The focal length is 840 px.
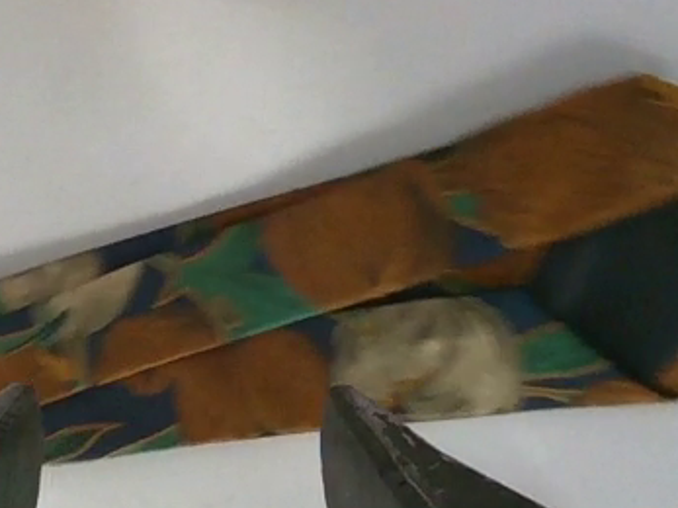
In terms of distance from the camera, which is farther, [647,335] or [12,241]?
[12,241]

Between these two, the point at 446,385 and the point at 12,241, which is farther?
the point at 12,241

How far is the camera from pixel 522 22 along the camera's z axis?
231mm

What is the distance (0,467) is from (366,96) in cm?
15.8

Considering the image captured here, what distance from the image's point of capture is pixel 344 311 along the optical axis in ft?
0.789

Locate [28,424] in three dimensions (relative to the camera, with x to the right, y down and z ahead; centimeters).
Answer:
(-5.0, 2.8, 12.8)

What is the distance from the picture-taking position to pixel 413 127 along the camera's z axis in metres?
0.238

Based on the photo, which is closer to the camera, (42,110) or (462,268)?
(462,268)

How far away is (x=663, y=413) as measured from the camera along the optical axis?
240 millimetres

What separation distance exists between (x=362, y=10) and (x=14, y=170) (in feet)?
0.385

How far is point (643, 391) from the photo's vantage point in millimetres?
229

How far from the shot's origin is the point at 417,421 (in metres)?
0.243

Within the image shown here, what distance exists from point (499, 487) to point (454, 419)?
0.494 feet

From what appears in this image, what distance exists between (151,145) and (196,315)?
0.053 metres

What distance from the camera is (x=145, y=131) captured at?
0.817 ft

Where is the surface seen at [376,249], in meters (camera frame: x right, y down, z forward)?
(0.009, -0.001, 0.234)

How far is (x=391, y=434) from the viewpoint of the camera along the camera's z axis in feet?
0.381

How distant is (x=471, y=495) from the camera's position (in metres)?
0.095

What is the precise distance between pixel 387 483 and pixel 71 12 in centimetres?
19.8

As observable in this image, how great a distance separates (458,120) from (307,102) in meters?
0.041

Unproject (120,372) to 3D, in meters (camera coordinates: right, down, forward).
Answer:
(-0.067, 0.036, 0.250)
